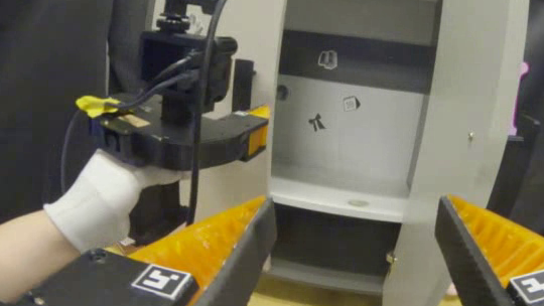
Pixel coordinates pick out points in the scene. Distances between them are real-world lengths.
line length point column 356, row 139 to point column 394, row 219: 333 mm.
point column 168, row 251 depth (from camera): 113 mm.
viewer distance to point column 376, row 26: 683 mm.
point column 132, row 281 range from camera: 84 mm.
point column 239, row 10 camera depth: 455 mm.
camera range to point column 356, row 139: 828 mm.
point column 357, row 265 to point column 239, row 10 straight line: 650 mm.
